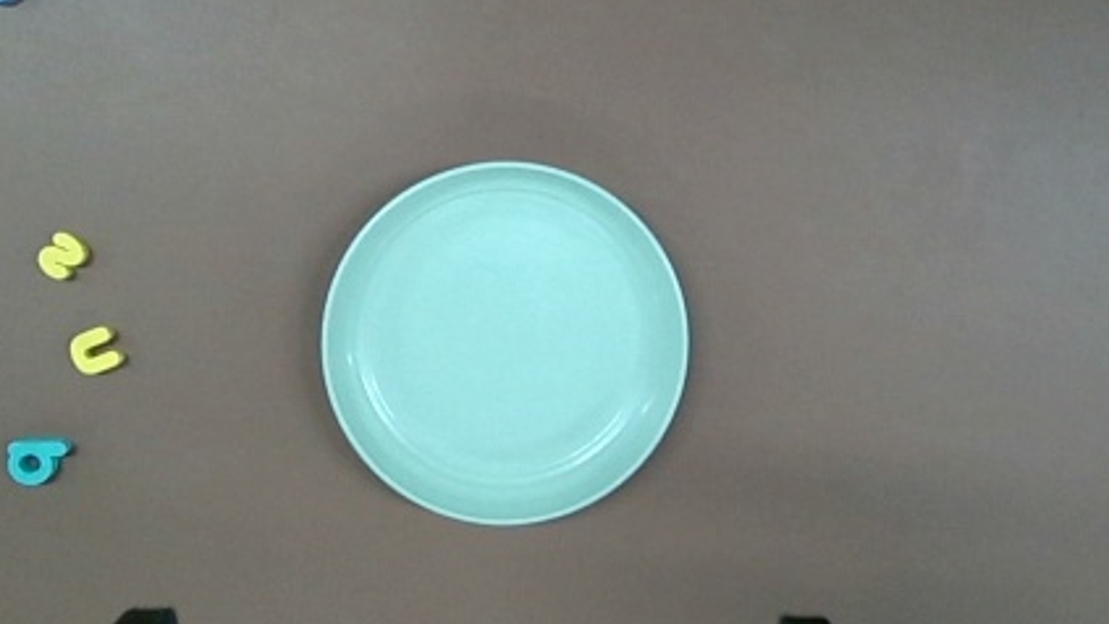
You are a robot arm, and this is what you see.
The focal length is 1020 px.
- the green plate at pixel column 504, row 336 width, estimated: 7.8 inches
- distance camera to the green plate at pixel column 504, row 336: 22.4 inches
